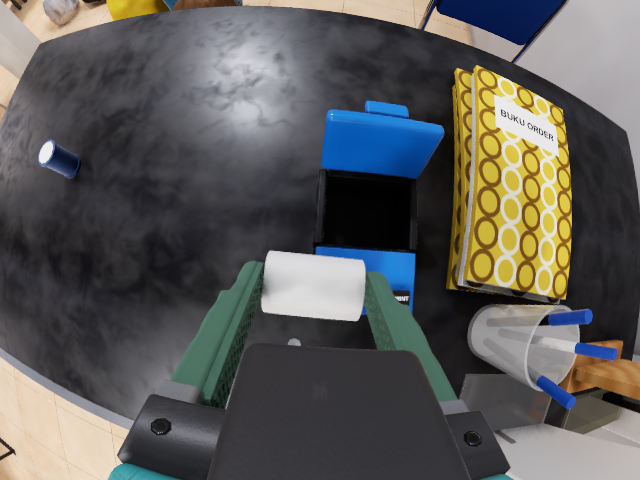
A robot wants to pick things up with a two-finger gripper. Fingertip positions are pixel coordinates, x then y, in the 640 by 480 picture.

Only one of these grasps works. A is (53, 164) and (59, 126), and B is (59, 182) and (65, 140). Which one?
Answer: B

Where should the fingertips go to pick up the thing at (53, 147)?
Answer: [[53, 180], [71, 141]]

